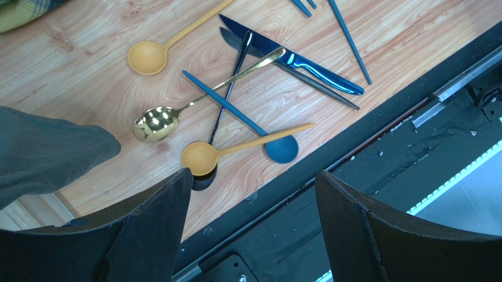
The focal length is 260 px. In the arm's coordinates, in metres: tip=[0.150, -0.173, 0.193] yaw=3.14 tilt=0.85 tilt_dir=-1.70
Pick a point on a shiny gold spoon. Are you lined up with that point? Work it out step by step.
Shiny gold spoon: pixel (155, 124)
Where the gripper would land if it went straight down: (234, 153)
Error right in the picture ≈ -0.093 m
Error up in the picture ≈ 0.035 m
Picture right, in the arm's axes = (cos(yaw), sin(yaw)) = (cos(3.14), sin(3.14)) = (-1.000, 0.002)
Picture up, in the arm's axes = (-sin(yaw), cos(yaw)) = (-0.002, -1.000)
Move = error right * picture right + error up * picture up = -0.093 * (-1.000, 0.002) + 0.035 * (-0.002, -1.000) = (0.093, -0.035) m
Goal = tip + move = (0.150, -0.173) + (0.093, -0.035) = (0.243, -0.208) m
Distance to move = sqrt(0.093^2 + (-0.035)^2) = 0.099 m
Lined up (within 0.02 m)? 0.099 >= 0.02, so no
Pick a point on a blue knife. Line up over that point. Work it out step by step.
Blue knife: pixel (262, 43)
Where the gripper would land if it went straight down: (234, 153)
Error right in the picture ≈ 0.034 m
Error up in the picture ≈ 0.142 m
Picture right, in the arm's axes = (cos(yaw), sin(yaw)) = (cos(3.14), sin(3.14)) = (-1.000, 0.002)
Picture up, in the arm's axes = (-sin(yaw), cos(yaw)) = (-0.002, -1.000)
Move = error right * picture right + error up * picture up = 0.034 * (-1.000, 0.002) + 0.142 * (-0.002, -1.000) = (-0.034, -0.142) m
Goal = tip + move = (0.150, -0.173) + (-0.034, -0.142) = (0.116, -0.315) m
Distance to move = sqrt((-0.034)^2 + (-0.142)^2) = 0.146 m
Lined up already (within 0.02 m)? 0.146 >= 0.02, so no
